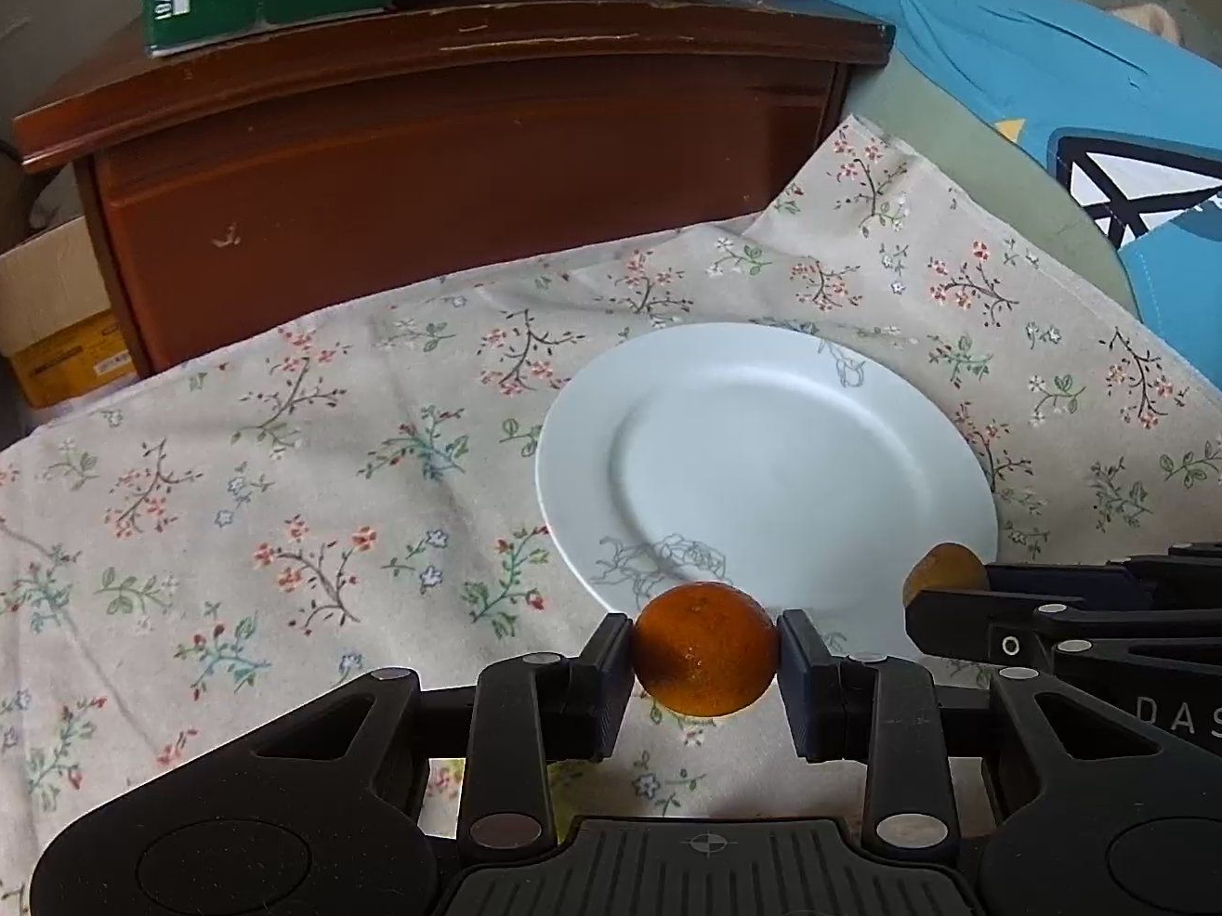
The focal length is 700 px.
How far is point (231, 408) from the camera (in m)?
0.284
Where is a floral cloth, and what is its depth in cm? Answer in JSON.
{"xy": [245, 471], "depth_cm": 26.3}
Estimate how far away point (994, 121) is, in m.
0.343
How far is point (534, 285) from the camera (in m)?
0.375
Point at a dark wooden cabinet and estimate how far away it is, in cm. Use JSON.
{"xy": [468, 127], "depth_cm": 30.6}
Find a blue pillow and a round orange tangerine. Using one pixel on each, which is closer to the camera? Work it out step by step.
Blue pillow: at (1128, 127), depth: about 27.9 cm
Round orange tangerine: at (705, 638), depth: about 13.7 cm
Compare the depths: 13.7 < 27.9
Answer: round orange tangerine
